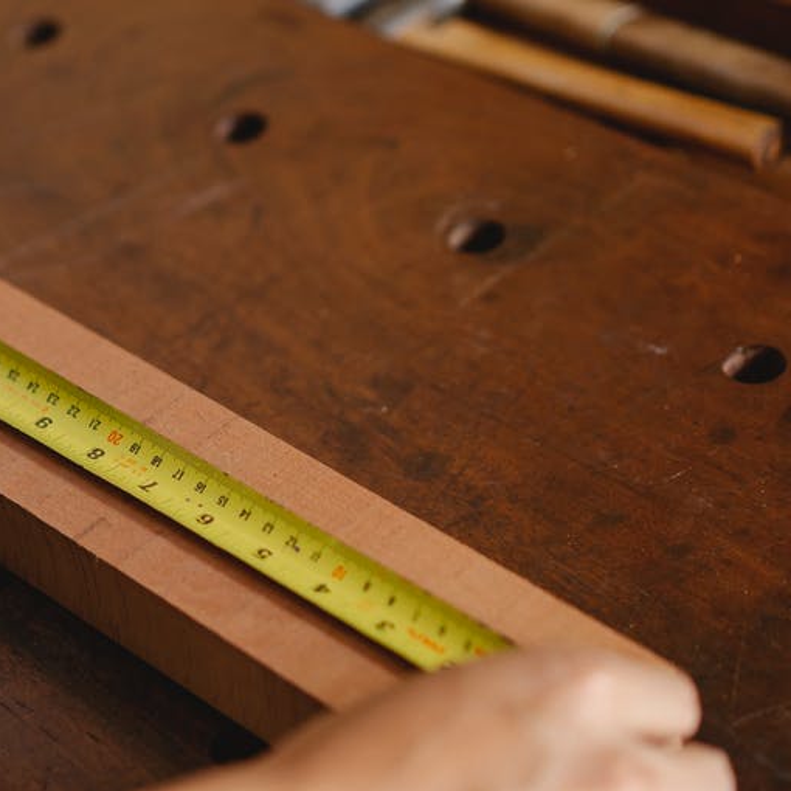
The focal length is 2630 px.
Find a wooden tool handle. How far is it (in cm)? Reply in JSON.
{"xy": [602, 90], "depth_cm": 99.1}
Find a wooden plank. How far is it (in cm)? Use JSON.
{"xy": [10, 473], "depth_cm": 79.4}
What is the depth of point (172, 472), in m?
0.79
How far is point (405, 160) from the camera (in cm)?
92.4
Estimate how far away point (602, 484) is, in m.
0.80
